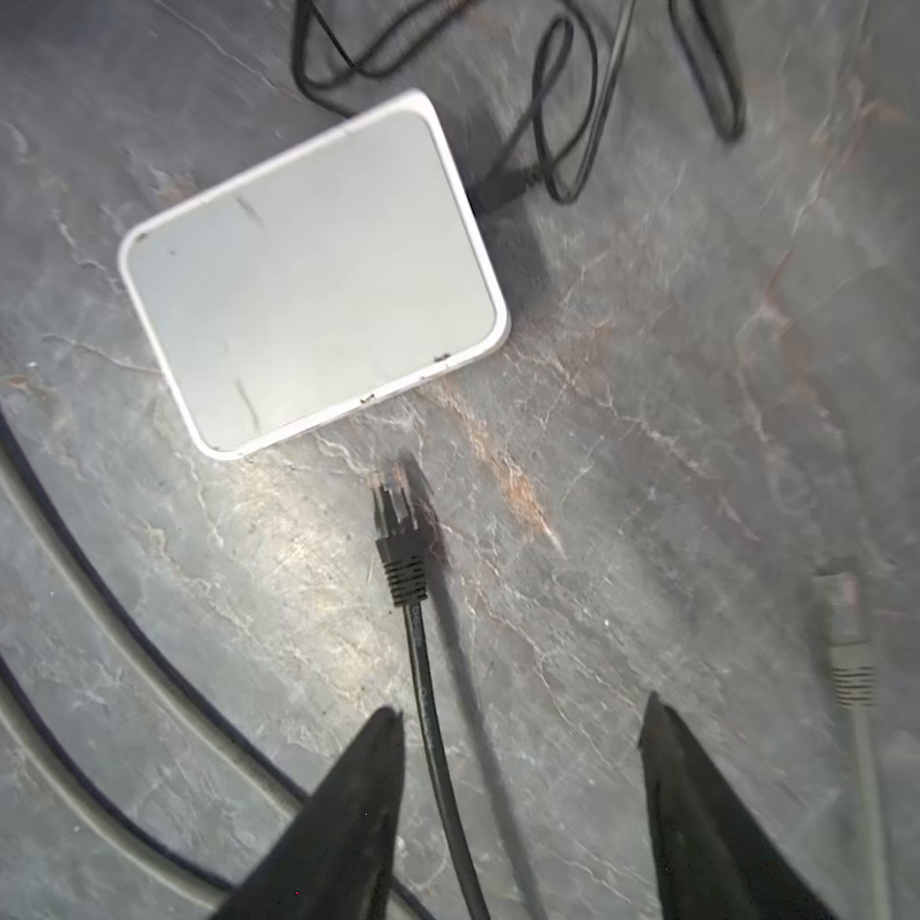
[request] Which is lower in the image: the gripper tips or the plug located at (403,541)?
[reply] the gripper tips
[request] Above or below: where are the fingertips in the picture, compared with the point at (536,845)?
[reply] above
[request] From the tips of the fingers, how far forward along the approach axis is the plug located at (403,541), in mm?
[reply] about 84 mm
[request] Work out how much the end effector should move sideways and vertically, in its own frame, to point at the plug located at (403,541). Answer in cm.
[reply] left 3.9 cm; down 2.2 cm
